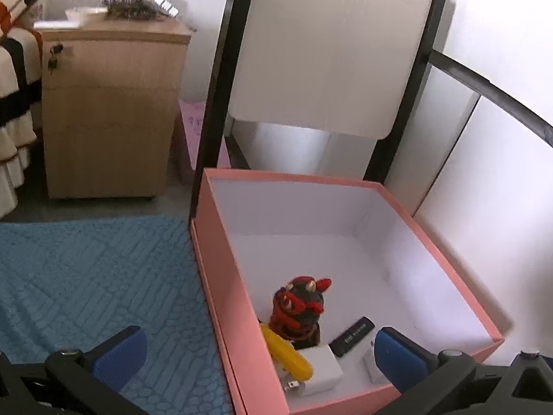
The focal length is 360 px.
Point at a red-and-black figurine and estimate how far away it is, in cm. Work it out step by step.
Position in the image: (300, 306)
Edge pixels: (272, 305), (321, 315)
Span in the image = sqrt((321 - 272)^2 + (315 - 305)^2) = 50 px
Real span: about 5.8 cm
Depth = focal length * real span / span in the image = 360 * 5.8 / 50 = 41.8 cm
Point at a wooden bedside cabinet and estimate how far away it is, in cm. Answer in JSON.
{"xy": [106, 111], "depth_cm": 90.3}
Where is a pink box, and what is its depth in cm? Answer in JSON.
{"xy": [404, 266], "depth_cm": 53.4}
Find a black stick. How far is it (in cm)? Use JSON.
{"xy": [353, 336], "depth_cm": 45.4}
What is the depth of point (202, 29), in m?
1.197
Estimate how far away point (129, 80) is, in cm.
86.2
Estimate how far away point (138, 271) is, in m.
0.458
